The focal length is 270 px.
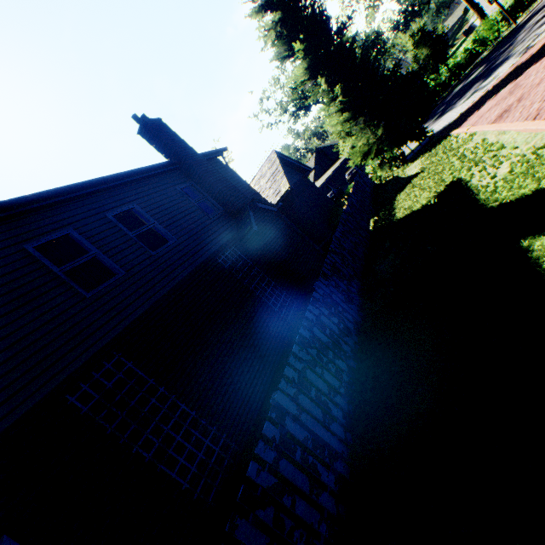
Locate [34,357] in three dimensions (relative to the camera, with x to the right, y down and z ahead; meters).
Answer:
(-3.97, 1.41, 4.54)

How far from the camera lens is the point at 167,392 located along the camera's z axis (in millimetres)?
5410

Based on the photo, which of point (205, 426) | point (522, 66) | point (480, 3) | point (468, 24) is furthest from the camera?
point (468, 24)

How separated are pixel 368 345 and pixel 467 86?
2733 cm

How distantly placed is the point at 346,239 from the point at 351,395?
15.6 ft

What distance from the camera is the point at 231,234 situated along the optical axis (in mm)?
9852

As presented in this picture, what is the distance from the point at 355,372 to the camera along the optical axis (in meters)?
4.36

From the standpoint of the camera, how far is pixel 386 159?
18.3 meters

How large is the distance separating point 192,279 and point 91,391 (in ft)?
11.5

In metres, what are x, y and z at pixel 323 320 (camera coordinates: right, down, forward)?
(0.88, 0.84, 4.73)

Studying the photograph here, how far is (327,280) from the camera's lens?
5719mm

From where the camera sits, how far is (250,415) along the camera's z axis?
620cm

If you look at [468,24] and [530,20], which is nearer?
[530,20]

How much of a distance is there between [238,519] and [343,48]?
1988 centimetres

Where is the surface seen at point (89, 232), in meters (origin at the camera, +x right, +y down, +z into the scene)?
(-4.38, -0.97, 6.53)

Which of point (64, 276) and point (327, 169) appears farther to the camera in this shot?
point (327, 169)

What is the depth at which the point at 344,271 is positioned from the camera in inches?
254

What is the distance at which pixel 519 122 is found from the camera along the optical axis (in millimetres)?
6754

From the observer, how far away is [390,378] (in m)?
3.68

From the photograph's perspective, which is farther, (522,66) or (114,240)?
(522,66)

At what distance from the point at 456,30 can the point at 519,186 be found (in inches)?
3618

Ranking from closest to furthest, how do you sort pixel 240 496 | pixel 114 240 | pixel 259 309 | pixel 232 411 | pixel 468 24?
pixel 240 496, pixel 232 411, pixel 114 240, pixel 259 309, pixel 468 24

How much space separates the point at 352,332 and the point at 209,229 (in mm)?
6137
